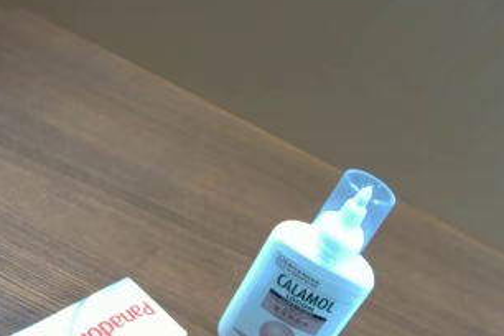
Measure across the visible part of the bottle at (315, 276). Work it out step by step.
True size ≈ 6.2 cm
Edges: (265, 242), (359, 305)
Size in pixels = √((359 - 265)² + (305 - 242)²) = 113 px
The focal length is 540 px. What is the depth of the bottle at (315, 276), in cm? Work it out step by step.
Distance = focal length × true size / size in pixels = 540 × 6.2 / 113 = 29.6 cm
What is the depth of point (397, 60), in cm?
56.7
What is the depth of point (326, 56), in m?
0.582
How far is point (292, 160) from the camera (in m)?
0.598
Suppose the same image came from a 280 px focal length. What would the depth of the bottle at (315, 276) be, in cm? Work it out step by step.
Distance = focal length × true size / size in pixels = 280 × 6.2 / 113 = 15.4 cm
